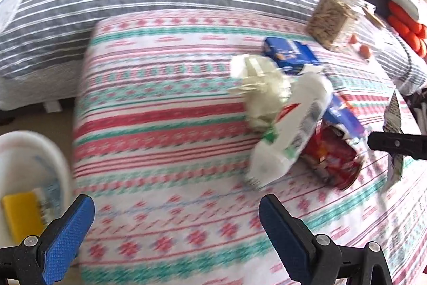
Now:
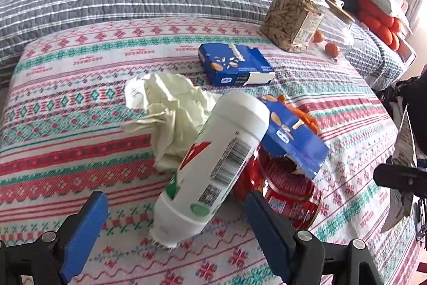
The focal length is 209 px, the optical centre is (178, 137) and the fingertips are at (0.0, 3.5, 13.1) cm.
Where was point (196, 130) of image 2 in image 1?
[279, 100]
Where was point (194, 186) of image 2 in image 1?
[286, 135]
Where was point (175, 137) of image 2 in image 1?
[266, 103]
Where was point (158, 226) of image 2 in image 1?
[257, 167]
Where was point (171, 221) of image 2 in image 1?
[270, 160]
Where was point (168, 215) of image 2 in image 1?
[268, 156]
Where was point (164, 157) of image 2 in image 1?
[257, 117]
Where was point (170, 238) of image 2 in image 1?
[267, 176]
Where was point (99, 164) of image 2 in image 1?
[196, 123]
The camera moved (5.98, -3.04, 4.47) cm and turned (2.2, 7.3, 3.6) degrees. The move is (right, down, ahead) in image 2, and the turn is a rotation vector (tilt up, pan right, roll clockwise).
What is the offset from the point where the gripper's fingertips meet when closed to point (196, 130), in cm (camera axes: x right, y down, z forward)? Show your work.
In image 1: (279, 100)
Lens distortion: too large to triangulate
Depth by eye ≈ 15.3 cm
Right of the camera = (x − centre x) × depth / focal length = (196 − 178) × 15.3 / 209 = 1.3 cm
Down from the camera = (y − centre y) × depth / focal length = (130 − 137) × 15.3 / 209 = -0.5 cm
Offset = (right, down, depth) − fingertips = (1.3, -0.5, 15.3) − (0.0, 3.5, 13.1) = (1.3, -4.0, 2.2) cm
Is that point where the fingertips would close? no
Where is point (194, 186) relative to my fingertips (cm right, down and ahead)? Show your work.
In image 1: (286, 135)
Lens distortion: too large to triangulate
Depth by eye ≈ 11.7 cm
Right of the camera = (x − centre x) × depth / focal length = (194 − 178) × 11.7 / 209 = 0.9 cm
Down from the camera = (y − centre y) × depth / focal length = (186 − 137) × 11.7 / 209 = 2.7 cm
Offset = (right, down, depth) − fingertips = (0.9, 2.7, 11.7) − (0.0, 3.5, 13.1) = (0.9, -0.8, -1.4) cm
Is that point where the fingertips would close? maybe
